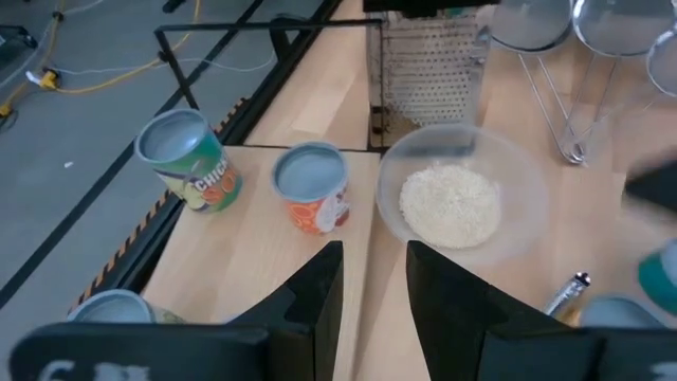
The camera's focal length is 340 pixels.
How far does the can at pixel (177, 144) extend at its longest? Use a full sentence.
=> At full length, the can at pixel (177, 144) measures close to 10.4 cm.
How far would I have to move to get from the bowl at pixel (461, 144) to the can at pixel (177, 144) in a straight line? Use a full sentence.
=> The segment joining the bowl at pixel (461, 144) and the can at pixel (177, 144) has a length of 28.9 cm.
What does the can at pixel (177, 144) measure across? Use a full sentence.
=> A gripper closing on the can at pixel (177, 144) needs an opening of about 6.1 cm.
